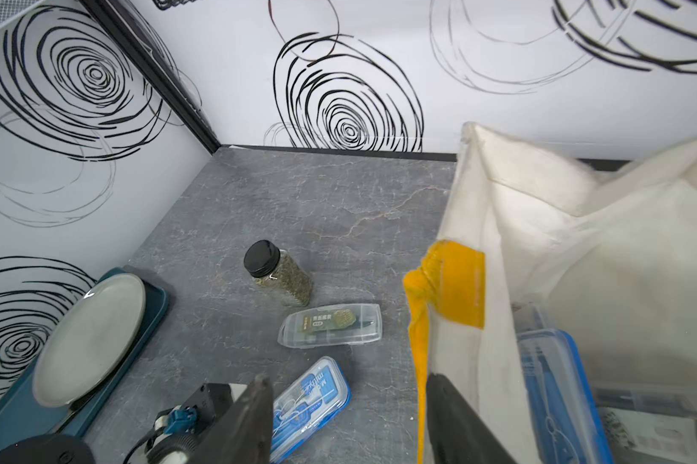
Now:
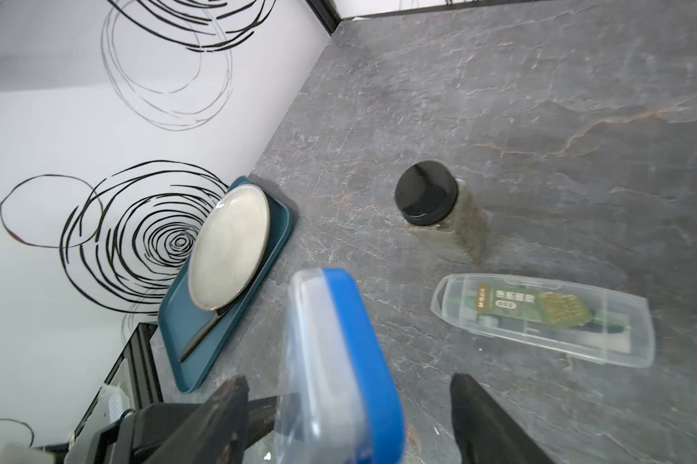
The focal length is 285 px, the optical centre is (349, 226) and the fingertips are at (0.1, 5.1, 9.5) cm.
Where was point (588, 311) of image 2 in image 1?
[355, 316]
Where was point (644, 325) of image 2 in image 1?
[377, 317]
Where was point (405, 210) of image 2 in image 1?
[252, 272]
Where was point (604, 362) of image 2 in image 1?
[363, 343]
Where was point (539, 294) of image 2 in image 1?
[333, 313]
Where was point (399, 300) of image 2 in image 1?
[257, 343]
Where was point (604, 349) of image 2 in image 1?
[362, 336]
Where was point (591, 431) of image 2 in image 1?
[361, 385]
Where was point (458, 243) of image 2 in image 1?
[285, 288]
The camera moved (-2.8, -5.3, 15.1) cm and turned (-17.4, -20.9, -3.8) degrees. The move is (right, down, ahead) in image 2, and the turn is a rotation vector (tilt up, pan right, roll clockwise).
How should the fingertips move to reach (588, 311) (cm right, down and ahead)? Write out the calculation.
In image 1: (355, 316)
Lens distortion: small
With the camera's turn undone = (355, 316) rotated by (17.4, 20.9, 3.8) degrees = (459, 233)
Parallax in x = 459 − 588 = -129 px
Pixels from centre = 459 − 349 = 110 px
Depth = (focal length × move right − pixels from centre × move ahead) / parallax = (285 × (-2.8) − 110 × 15.1) / (-129) = (-798 − 1661) / (-129) = -2459 / (-129) = 19.1 cm
Right of the camera ≈ 16.1 cm
Down from the camera ≈ 5.3 cm
From the fingertips = (right, down, depth) − fingertips = (16.1, 5.3, 19.1) − (0.1, 5.1, 9.5) = (16.0, 0.2, 9.6) cm
If I closed now, would that point be between the fingertips? no
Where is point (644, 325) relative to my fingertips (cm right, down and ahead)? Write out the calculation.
In image 1: (377, 317)
Lens distortion: small
With the camera's turn undone = (377, 317) rotated by (17.4, 20.9, 3.8) degrees = (483, 237)
Parallax in x = 483 − 644 = -161 px
Pixels from centre = 483 − 349 = 134 px
Depth = (focal length × move right − pixels from centre × move ahead) / parallax = (285 × (-2.8) − 134 × 15.1) / (-161) = (-798 − 2023.4) / (-161) = -2821.4 / (-161) = 17.5 cm
Right of the camera ≈ 18.2 cm
Down from the camera ≈ 5.6 cm
From the fingertips = (right, down, depth) − fingertips = (18.2, 5.6, 17.5) − (0.1, 5.1, 9.5) = (18.1, 0.5, 8.0) cm
If I closed now, would that point be between the fingertips? no
